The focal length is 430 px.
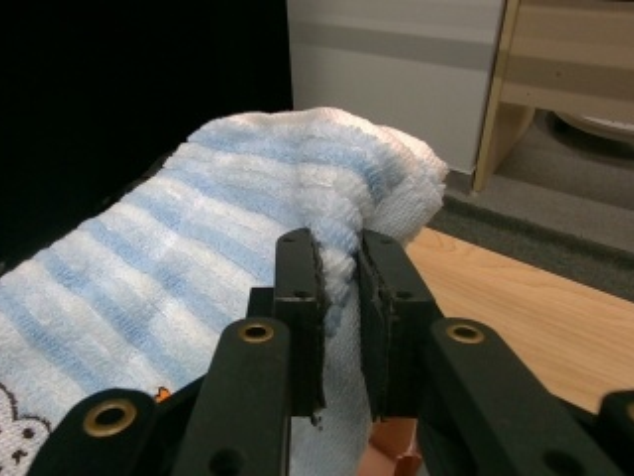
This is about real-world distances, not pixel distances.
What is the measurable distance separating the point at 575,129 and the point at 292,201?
1.926 meters

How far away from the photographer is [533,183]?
4.852 ft

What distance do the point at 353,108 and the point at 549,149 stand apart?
0.761 meters

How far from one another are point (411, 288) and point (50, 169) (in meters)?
1.441

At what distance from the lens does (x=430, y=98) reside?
133.9 centimetres

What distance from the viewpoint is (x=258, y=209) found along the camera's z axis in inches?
5.93

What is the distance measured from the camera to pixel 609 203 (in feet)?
4.505

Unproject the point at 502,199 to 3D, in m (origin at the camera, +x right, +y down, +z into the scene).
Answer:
(0.602, -0.126, 1.431)

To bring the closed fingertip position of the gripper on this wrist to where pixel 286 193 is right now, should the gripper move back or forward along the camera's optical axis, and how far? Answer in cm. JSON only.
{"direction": "forward", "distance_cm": 3.4}

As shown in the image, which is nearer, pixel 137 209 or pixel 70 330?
pixel 70 330

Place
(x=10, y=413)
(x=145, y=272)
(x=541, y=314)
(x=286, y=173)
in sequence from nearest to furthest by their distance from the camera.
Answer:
(x=10, y=413) → (x=145, y=272) → (x=286, y=173) → (x=541, y=314)

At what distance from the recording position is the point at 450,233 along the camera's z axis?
4.393ft

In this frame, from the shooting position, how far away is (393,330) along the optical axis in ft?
0.252

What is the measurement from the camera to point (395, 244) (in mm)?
103

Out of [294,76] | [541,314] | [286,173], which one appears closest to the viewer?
[286,173]

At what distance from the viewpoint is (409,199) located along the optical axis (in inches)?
5.30

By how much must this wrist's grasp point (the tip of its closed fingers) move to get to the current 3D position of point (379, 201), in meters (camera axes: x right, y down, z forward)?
(0.016, -0.018, 0.020)

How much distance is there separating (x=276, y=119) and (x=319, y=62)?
4.501 ft

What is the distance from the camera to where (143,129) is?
4.694ft

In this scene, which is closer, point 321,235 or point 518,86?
point 321,235

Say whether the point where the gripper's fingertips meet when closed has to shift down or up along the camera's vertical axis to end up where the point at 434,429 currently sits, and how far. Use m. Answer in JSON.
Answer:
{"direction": "down", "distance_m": 0.025}

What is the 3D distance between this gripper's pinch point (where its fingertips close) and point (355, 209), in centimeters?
1.7

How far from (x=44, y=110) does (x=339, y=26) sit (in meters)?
0.895

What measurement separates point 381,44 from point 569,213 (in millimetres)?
773

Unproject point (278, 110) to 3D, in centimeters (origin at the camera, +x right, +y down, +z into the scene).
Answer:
(-13.1, -43.1, 144.7)

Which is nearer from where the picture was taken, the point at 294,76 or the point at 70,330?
the point at 70,330

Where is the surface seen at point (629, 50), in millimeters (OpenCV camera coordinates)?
(735, -442, 1045)
